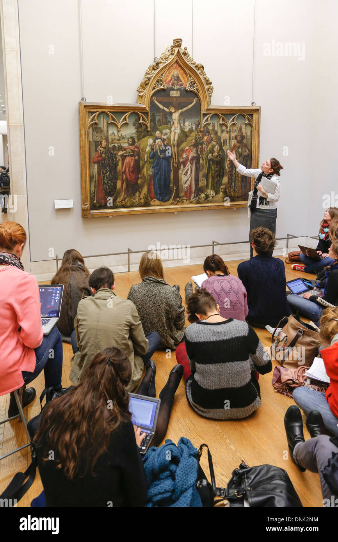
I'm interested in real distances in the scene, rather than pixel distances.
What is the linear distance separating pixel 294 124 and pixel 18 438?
9.95 m

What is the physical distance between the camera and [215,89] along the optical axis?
1025cm

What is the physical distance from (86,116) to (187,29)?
9.94 feet

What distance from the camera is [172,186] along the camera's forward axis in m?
10.2

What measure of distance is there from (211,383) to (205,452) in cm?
61

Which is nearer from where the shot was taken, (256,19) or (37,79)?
(37,79)

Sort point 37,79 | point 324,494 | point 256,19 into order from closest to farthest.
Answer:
point 324,494, point 37,79, point 256,19

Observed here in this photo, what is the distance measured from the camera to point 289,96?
36.7 feet

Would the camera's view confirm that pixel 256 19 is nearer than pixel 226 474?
No

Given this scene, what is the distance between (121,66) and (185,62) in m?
1.40

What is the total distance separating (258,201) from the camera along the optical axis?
33.6ft

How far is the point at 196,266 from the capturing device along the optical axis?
33.9 feet

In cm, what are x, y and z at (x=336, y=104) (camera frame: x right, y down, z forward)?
(397, -395, 1073)

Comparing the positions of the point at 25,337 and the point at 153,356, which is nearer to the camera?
the point at 25,337

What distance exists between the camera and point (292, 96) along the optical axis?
11.2m

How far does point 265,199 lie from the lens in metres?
10.2

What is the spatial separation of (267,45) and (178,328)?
26.0 feet

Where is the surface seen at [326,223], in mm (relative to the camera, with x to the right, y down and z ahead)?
(3126, -939, 8961)

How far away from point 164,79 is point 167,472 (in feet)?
27.6

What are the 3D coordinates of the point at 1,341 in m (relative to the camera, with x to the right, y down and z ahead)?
(-1.33, 0.56, 3.60)

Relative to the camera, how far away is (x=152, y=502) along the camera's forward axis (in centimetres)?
298

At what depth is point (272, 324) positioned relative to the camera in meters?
6.65

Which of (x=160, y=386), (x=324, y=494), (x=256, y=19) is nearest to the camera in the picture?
(x=324, y=494)
